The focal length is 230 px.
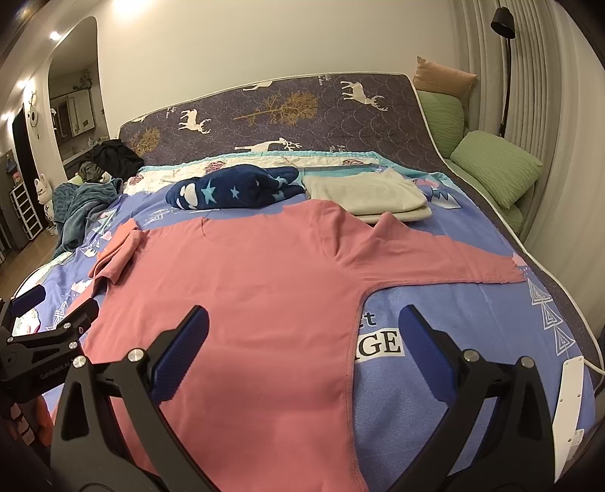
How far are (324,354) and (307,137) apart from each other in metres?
0.99

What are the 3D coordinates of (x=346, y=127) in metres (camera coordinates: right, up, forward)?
(0.213, 0.554, 1.033)

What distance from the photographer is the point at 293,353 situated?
214 mm

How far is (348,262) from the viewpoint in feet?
1.04

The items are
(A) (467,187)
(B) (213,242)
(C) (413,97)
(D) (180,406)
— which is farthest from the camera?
(C) (413,97)

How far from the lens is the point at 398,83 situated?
3.364ft

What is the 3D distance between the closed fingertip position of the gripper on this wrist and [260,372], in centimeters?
11.9

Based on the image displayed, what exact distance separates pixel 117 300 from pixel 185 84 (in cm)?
148.9

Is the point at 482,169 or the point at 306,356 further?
the point at 482,169

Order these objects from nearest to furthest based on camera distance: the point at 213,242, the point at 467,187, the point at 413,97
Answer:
1. the point at 213,242
2. the point at 467,187
3. the point at 413,97

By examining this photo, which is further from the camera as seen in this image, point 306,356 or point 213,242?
point 213,242

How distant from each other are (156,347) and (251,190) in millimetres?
418

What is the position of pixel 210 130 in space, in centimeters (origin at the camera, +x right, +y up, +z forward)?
(-51.1, 60.5, 111.1)

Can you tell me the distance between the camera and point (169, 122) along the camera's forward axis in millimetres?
1133

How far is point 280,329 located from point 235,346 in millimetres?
53

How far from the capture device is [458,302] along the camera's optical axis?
0.25m

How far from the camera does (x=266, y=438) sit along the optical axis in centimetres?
14.3

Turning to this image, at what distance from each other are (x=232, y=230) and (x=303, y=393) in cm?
31.3

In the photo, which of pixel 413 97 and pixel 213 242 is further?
pixel 413 97

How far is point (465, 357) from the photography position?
2.40 inches

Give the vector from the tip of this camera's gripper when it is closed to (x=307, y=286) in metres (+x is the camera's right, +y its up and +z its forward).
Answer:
(0.004, -0.021, 0.160)

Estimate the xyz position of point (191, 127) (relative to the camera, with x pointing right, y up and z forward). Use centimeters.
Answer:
(-64.8, 65.5, 112.2)

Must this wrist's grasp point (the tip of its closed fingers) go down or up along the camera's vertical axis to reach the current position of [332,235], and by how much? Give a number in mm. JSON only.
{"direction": "up", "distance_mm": 44}

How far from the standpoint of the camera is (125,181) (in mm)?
973

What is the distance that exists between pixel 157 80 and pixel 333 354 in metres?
1.85

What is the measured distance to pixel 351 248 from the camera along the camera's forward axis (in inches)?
13.32

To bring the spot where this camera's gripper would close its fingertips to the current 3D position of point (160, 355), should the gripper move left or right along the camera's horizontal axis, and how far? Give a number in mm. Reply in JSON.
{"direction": "left", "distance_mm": 54}
